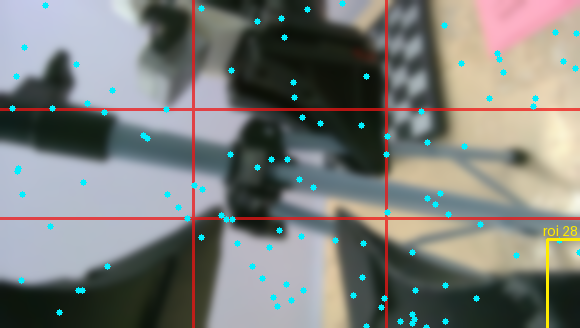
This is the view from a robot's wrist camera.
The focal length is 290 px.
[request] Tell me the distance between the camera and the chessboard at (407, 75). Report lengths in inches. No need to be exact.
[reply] I'd estimate 20 inches.
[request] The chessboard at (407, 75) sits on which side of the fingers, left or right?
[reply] My answer: right.
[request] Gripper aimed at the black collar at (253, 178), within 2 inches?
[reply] Yep.
